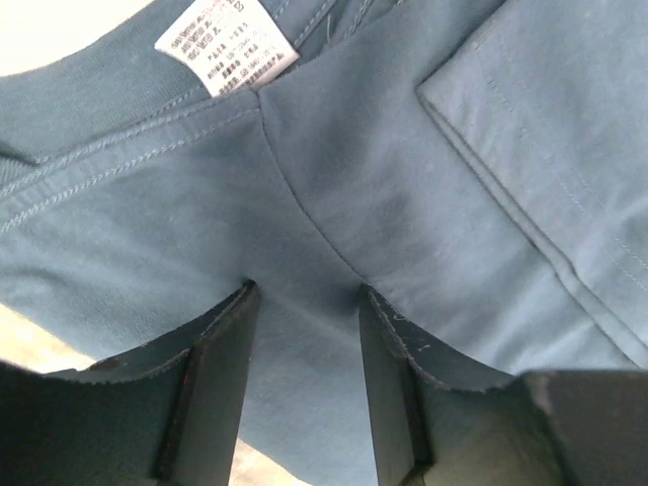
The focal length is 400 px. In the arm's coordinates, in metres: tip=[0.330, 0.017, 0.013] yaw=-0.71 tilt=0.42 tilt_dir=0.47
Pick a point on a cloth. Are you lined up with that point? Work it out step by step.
Cloth: at (441, 157)
Where the gripper would land: (305, 285)
Offset right in the image ≈ 0.048 m
Offset up in the image ≈ 0.049 m
Image right, in the arm's axes = (cos(yaw), sin(yaw)) = (cos(-0.71), sin(-0.71)) = (0.758, -0.652)
Image up, in the arm's axes = (-sin(yaw), cos(yaw)) = (0.652, 0.758)
Move = offset right * image right + offset up * image up = 0.048 * (0.758, -0.652) + 0.049 * (0.652, 0.758) = (0.068, 0.006) m
New position = tip + move = (0.330, 0.017) + (0.068, 0.006) = (0.398, 0.023) m
Length of the move = sqrt(0.068^2 + 0.006^2) = 0.068 m
Lined up (within 0.02 m)? 0.068 >= 0.02, so no
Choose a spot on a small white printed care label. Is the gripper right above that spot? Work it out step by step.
Small white printed care label: at (228, 41)
Where the gripper would land: (305, 285)
Offset right in the image ≈ -0.021 m
Offset up in the image ≈ 0.084 m
Image right, in the arm's axes = (cos(yaw), sin(yaw)) = (cos(-0.71), sin(-0.71)) = (0.758, -0.652)
Image up, in the arm's axes = (-sin(yaw), cos(yaw)) = (0.652, 0.758)
Move = offset right * image right + offset up * image up = -0.021 * (0.758, -0.652) + 0.084 * (0.652, 0.758) = (0.039, 0.077) m
New position = tip + move = (0.330, 0.017) + (0.039, 0.077) = (0.369, 0.094) m
Length of the move = sqrt(0.039^2 + 0.077^2) = 0.086 m
Lined up (within 0.02 m)? 0.086 >= 0.02, so no
